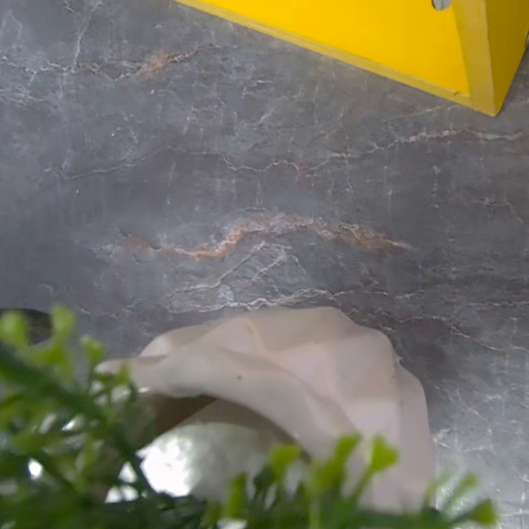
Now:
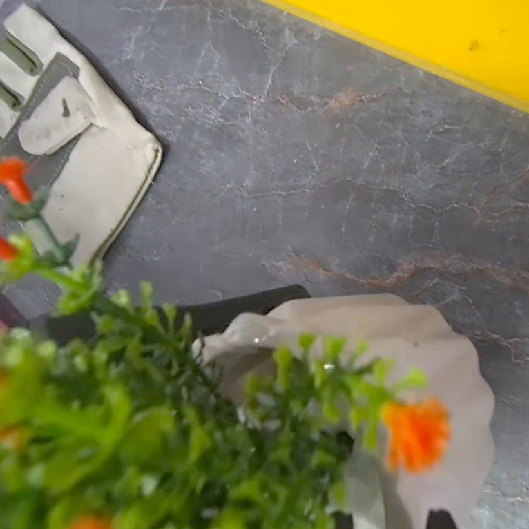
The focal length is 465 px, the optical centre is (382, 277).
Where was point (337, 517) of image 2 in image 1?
on the gripper
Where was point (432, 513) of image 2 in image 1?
moved
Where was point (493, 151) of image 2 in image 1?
[306, 103]
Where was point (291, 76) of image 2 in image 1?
[100, 41]
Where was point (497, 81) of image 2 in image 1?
[299, 27]
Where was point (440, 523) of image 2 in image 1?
on the gripper
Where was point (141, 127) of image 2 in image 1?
out of view
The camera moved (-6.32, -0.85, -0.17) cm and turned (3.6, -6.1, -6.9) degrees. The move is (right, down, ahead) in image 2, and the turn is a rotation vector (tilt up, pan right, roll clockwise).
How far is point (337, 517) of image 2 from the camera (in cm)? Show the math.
Match in image 1: it moves with the camera, so can't triangulate
Depth ≈ 8.8 cm
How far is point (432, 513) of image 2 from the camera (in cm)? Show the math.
Match in image 1: it moved, so can't triangulate
Depth ≈ 9.2 cm
